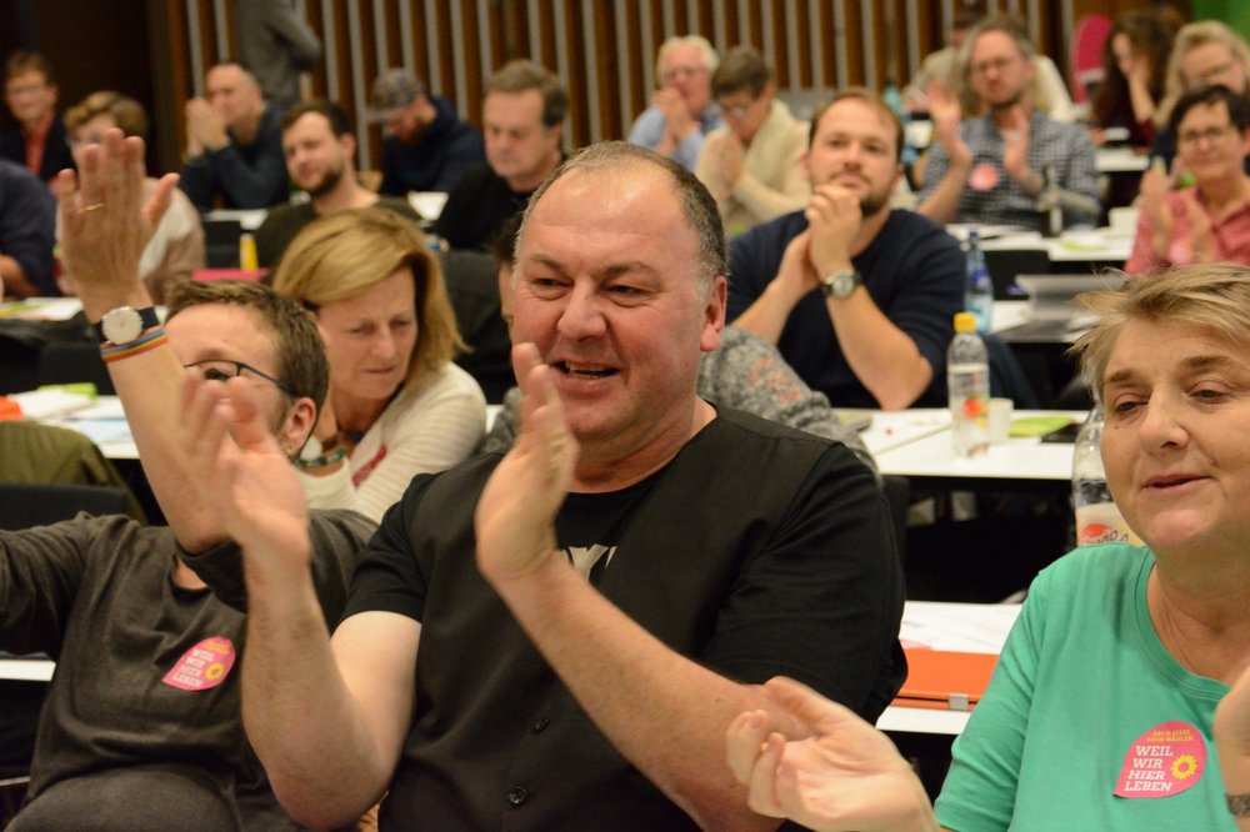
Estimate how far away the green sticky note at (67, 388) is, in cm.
924.3
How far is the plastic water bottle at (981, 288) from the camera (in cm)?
1010.7
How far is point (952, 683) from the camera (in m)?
4.519
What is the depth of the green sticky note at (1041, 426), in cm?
758.4
